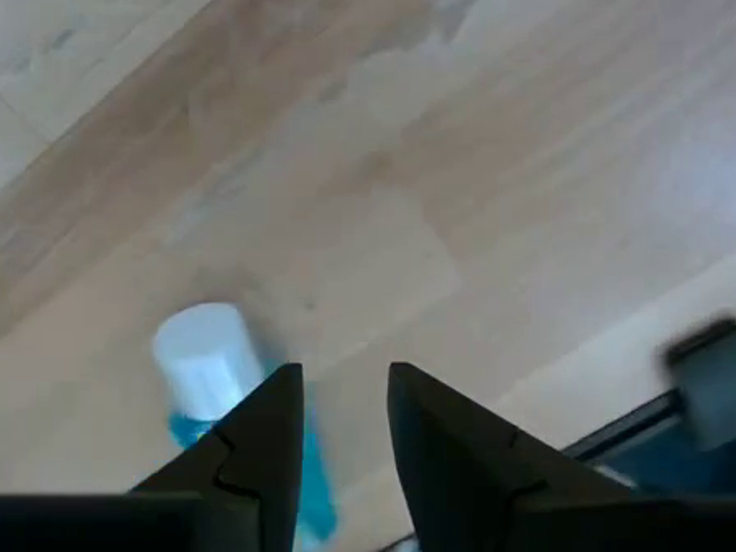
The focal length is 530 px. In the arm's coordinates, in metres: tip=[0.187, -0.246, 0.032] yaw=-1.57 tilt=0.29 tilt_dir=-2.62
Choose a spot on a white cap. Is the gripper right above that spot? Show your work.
White cap: at (202, 349)
Where the gripper would land: (309, 276)
Error right in the image: about -0.030 m
Error up in the image: about -0.016 m
Image right, in the arm's axes = (cos(yaw), sin(yaw)) = (cos(-1.57), sin(-1.57)) = (0.001, -1.000)
Image up, in the arm's axes = (-sin(yaw), cos(yaw)) = (1.000, 0.001)
Move = error right * image right + error up * image up = -0.030 * (0.001, -1.000) + (-0.016) * (1.000, 0.001) = (-0.016, 0.030) m
New position = tip + move = (0.187, -0.246) + (-0.016, 0.030) = (0.171, -0.216) m
Length of the move = sqrt((-0.016)^2 + 0.030^2) = 0.034 m
Lined up (within 0.02 m)? 0.034 >= 0.02, so no
